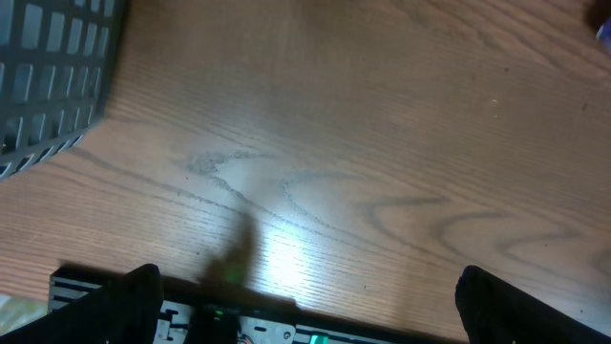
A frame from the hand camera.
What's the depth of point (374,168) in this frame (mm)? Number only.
373
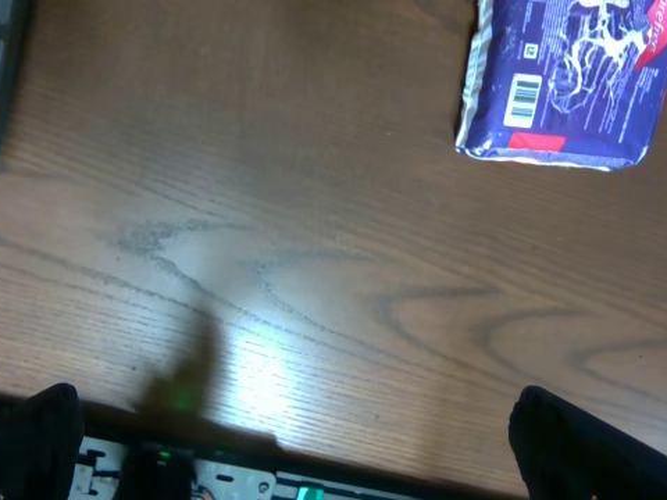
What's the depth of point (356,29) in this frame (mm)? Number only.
331
